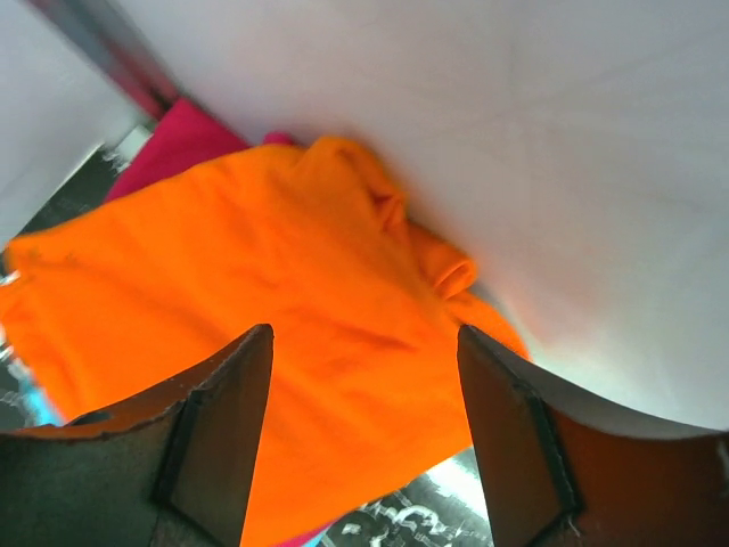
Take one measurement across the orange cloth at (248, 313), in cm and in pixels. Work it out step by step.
Physical size: about 19.1 cm
Endpoints: (168, 180), (362, 502)
Size in the image = sqrt((362 - 168)^2 + (502 - 180)^2) = 376 px
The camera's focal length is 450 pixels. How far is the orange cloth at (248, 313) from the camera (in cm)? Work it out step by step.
Depth = focal length * physical size / size in the image = 450 * 19.1 / 376 = 22.9 cm
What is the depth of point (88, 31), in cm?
24.4
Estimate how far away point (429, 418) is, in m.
0.230
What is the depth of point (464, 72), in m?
0.086
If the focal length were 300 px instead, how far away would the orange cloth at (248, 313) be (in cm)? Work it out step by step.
Depth = focal length * physical size / size in the image = 300 * 19.1 / 376 = 15.2 cm
